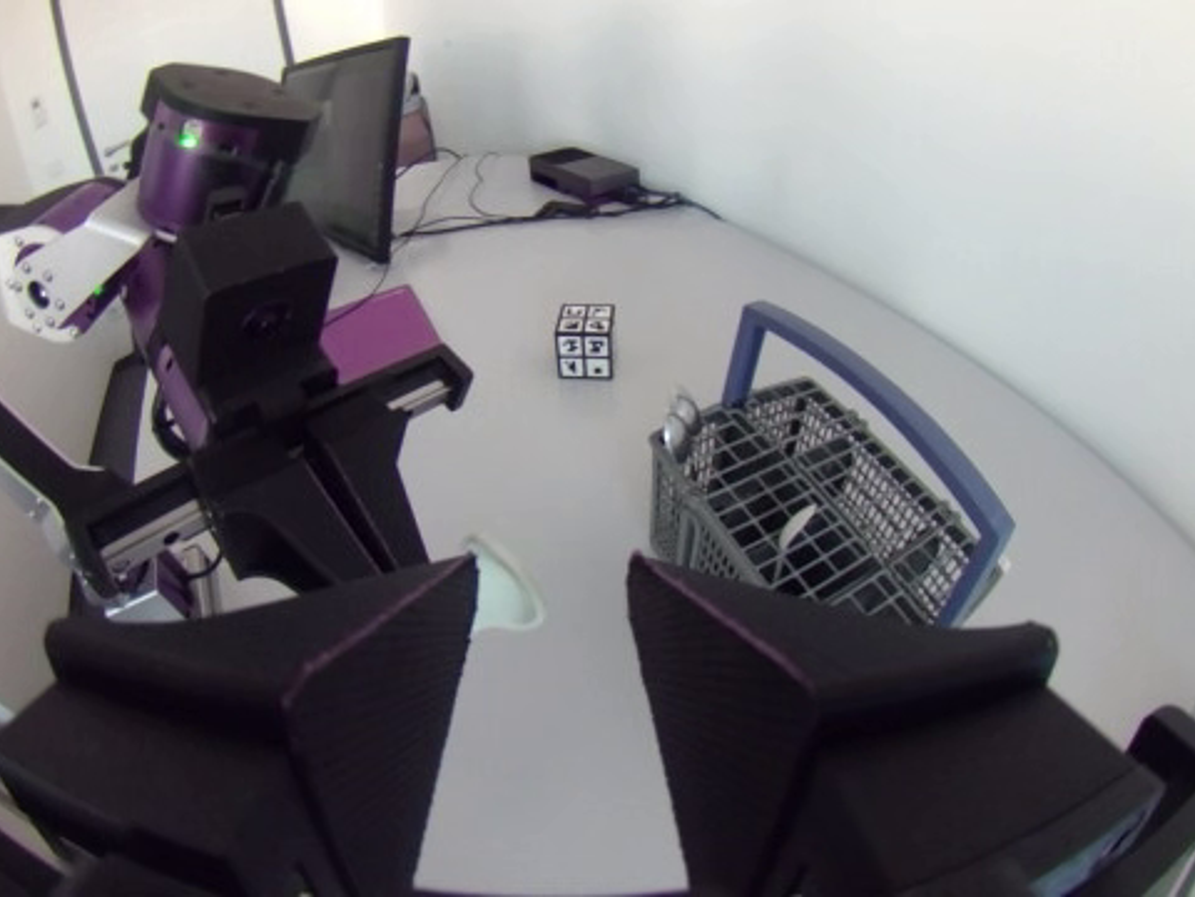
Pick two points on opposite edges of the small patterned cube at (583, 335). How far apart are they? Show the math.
Actual span ~ 8.2 cm
Edge pixels: (583, 305), (583, 379)
Span in the image = 379 - 305 = 74 px
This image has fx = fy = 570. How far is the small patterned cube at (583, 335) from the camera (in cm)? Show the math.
Depth = focal length * actual span / span in the image = 570 * 8.2 / 74 = 63.2 cm
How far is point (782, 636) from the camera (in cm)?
7.0
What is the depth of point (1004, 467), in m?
0.46
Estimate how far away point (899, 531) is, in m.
0.30
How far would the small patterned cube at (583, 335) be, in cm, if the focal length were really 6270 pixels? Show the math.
Depth = focal length * actual span / span in the image = 6270 * 8.2 / 74 = 694.8 cm
